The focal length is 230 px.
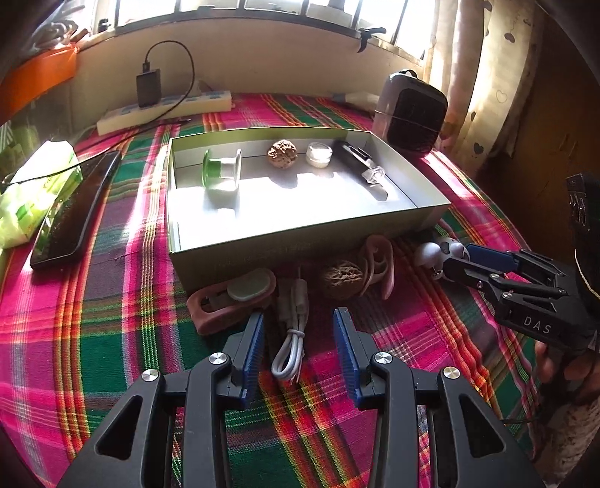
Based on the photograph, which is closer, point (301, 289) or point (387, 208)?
point (301, 289)

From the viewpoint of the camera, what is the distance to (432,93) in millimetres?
237

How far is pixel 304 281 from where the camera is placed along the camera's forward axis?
0.420 feet

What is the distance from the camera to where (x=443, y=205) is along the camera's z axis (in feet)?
0.600

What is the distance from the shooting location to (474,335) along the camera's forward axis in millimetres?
142

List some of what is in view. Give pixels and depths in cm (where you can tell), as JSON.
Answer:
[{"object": "black charger", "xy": [149, 88], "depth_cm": 24.8}, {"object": "black phone", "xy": [77, 210]}, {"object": "plaid-clothed counter", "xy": [94, 319]}, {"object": "coiled white cable", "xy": [291, 338]}]

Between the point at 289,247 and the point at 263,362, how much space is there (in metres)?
0.067

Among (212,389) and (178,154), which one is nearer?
(212,389)

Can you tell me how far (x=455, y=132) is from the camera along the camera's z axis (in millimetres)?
402

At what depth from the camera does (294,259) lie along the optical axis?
146mm

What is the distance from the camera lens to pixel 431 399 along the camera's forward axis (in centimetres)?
6.1

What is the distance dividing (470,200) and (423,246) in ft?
0.783

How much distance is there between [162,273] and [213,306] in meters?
0.055

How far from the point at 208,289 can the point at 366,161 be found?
206mm

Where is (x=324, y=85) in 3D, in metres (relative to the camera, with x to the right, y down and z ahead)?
(0.064, -0.427, 0.465)

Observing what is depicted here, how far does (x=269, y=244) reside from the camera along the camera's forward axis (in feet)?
0.409

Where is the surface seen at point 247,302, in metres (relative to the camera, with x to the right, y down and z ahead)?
(-0.026, 0.023, 0.111)

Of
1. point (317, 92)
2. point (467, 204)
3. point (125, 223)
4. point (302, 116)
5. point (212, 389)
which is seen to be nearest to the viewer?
point (212, 389)
